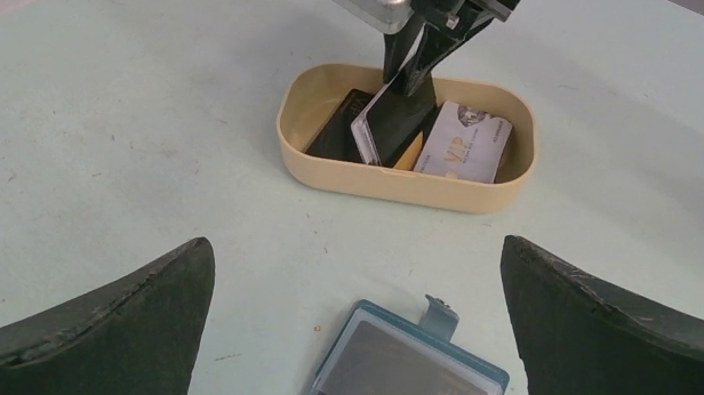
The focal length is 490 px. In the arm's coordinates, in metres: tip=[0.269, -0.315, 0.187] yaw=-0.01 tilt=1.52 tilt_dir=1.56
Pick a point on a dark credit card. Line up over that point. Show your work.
Dark credit card: at (391, 392)
Spot straight below the gripper: (350, 390)
Offset right in the image ≈ 0.023 m
Offset up in the image ≈ -0.001 m
Image right, in the arm's axes = (cos(yaw), sin(yaw)) = (cos(-0.01), sin(-0.01)) = (1.000, -0.010)
Image up, in the arm's axes = (-sin(yaw), cos(yaw)) = (0.010, 1.000)
Move = offset right × image right + offset up × image up = 0.023 × (1.000, -0.010) + (-0.001) × (0.010, 1.000) = (0.023, -0.001) m
New position = tip + move = (0.269, -0.315) + (0.023, -0.001) = (0.292, -0.316) m
Length of the move = √(0.023² + (-0.001)²) = 0.023 m
Already lined up (within 0.02 m)? 0.023 ≥ 0.02, so no
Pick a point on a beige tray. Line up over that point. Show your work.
Beige tray: at (321, 87)
Spot straight below the gripper: (350, 390)
Offset right in the image ≈ -0.026 m
Offset up in the image ≈ 0.236 m
Image right, in the arm's axes = (cos(yaw), sin(yaw)) = (cos(-0.01), sin(-0.01)) = (1.000, -0.010)
Image up, in the arm's axes = (-sin(yaw), cos(yaw)) = (0.010, 1.000)
Move = offset right × image right + offset up × image up = -0.026 × (1.000, -0.010) + 0.236 × (0.010, 1.000) = (-0.024, 0.236) m
New position = tip + move = (0.269, -0.315) + (-0.024, 0.236) = (0.245, -0.079) m
Length of the move = √((-0.024)² + 0.236²) = 0.237 m
Already lined up (within 0.02 m)? 0.237 ≥ 0.02, so no
